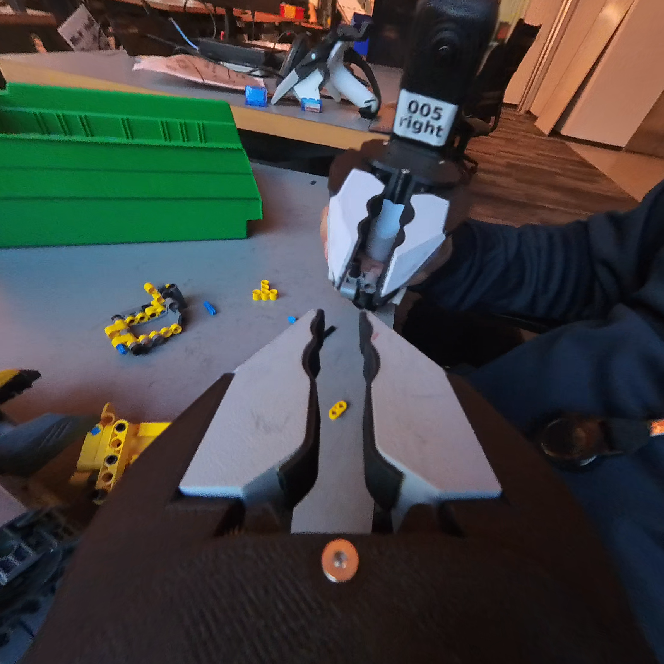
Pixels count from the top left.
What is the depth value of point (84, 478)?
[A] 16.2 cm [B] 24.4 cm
A
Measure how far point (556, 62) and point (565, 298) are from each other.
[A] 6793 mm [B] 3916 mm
A
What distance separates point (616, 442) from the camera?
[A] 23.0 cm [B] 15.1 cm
B
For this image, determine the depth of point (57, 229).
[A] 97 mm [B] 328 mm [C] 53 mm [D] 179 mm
B
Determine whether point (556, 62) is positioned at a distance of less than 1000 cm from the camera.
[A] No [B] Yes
B
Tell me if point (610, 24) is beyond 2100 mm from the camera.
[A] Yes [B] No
A
